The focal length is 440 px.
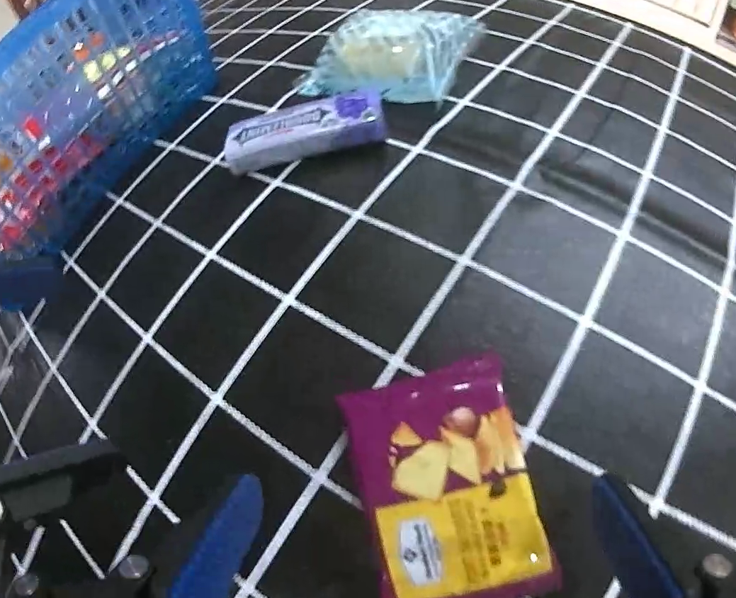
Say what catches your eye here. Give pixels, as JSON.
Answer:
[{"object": "blue mesh basket", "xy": [66, 85]}]

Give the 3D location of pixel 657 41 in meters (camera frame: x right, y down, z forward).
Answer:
(0.212, -0.214, 0.239)

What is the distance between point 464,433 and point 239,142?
169mm

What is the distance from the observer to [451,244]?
0.550ft

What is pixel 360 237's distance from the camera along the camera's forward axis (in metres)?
0.178

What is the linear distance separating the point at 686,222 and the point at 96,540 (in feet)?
0.950

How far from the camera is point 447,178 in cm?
18.6

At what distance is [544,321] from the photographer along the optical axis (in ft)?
0.474

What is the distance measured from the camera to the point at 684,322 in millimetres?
133

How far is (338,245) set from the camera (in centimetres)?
17.8

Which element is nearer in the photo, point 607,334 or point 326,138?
point 607,334

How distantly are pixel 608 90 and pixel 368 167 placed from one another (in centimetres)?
15.3

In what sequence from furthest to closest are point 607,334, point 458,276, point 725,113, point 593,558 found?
point 725,113 → point 458,276 → point 607,334 → point 593,558

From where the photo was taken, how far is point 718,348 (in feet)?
0.409

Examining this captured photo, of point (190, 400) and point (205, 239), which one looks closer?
point (190, 400)

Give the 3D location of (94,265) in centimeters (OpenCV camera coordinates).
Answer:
(-15.4, -2.4, 20.9)

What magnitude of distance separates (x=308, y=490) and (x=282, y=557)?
0.025m

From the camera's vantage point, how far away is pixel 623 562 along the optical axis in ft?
0.233
